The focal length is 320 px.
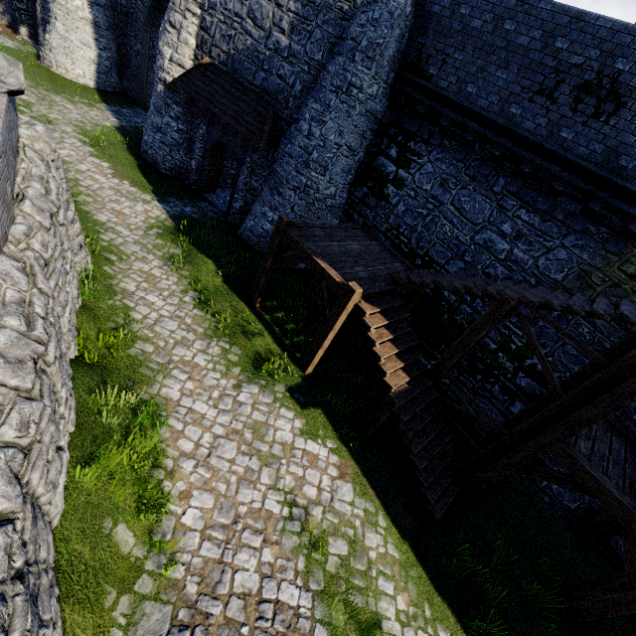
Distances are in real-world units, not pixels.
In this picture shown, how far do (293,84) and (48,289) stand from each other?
11.0 m

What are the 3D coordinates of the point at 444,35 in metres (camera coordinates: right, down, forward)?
(3.81, -8.49, 9.55)

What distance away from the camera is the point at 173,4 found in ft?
43.0

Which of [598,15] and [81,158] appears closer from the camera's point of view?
[598,15]

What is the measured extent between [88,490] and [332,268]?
628 centimetres

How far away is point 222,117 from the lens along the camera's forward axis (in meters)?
12.6

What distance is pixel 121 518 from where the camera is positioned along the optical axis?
493 centimetres

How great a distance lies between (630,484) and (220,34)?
1912cm

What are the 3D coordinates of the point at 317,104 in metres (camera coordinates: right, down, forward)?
(-0.02, -7.15, 10.66)

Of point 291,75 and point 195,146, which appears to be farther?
point 195,146

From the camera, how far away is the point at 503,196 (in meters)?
9.66

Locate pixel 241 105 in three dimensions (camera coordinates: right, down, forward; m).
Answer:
(-2.95, -8.25, 12.36)

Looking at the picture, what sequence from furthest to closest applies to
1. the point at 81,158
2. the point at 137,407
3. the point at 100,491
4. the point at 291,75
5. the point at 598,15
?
the point at 81,158, the point at 291,75, the point at 598,15, the point at 137,407, the point at 100,491

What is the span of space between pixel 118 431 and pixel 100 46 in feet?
84.1

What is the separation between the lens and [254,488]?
6430mm

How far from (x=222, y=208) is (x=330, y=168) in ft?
22.5

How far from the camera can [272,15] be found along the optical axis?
11133 millimetres

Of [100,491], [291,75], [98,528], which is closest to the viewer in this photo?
[98,528]

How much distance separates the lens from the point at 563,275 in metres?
8.98

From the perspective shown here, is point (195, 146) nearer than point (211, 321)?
No

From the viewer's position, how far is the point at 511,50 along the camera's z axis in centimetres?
852

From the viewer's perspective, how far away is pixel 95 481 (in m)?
4.58

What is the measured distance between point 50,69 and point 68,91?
3457 millimetres
